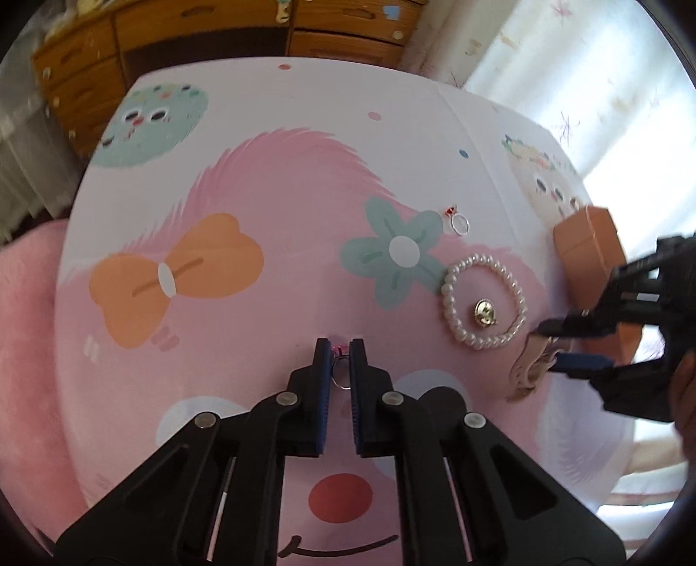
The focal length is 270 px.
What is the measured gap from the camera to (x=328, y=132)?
7.33 inches

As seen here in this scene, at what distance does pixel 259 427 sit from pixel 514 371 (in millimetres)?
172

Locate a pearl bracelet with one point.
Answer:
(483,300)

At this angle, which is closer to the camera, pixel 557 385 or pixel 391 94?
pixel 557 385

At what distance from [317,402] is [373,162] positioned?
165mm

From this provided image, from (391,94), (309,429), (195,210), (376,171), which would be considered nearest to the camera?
(309,429)

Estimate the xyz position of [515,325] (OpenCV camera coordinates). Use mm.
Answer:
(127, 38, 162)

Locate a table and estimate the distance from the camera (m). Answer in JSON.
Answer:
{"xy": [283, 165], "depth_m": 0.166}

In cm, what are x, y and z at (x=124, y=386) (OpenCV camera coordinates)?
(-11.7, 6.2, 9.8)

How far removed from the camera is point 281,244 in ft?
0.480

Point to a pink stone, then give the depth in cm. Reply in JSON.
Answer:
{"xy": [340, 350], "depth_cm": 13.3}

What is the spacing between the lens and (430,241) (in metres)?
0.170

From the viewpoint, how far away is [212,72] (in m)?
0.192

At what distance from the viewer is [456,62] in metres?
0.436

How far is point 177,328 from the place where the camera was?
11.8 cm

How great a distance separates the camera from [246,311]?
0.130 m

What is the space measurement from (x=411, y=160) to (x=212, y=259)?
0.533ft

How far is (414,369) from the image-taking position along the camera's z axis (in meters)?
0.138

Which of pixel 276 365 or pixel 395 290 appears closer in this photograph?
pixel 276 365

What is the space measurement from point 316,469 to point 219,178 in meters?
0.179
